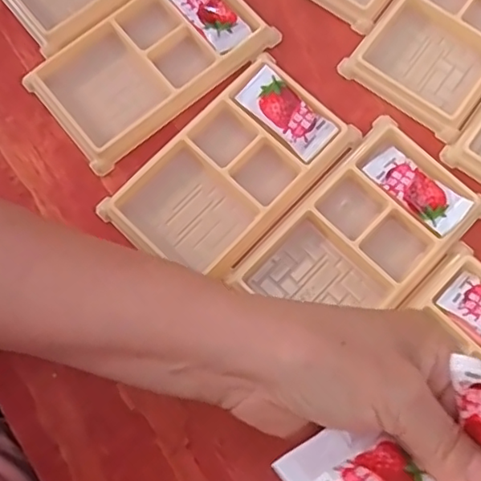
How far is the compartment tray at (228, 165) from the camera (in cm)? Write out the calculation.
Opposite edges: (142, 250), (304, 89)
Physical size ≈ 13.0 cm
Size in the image = √((304 − 142)² + (250 − 89)²) = 228 px
Focal length ≈ 580 px
Depth = focal length × physical size / size in the image = 580 × 13.0 / 228 = 33.1 cm
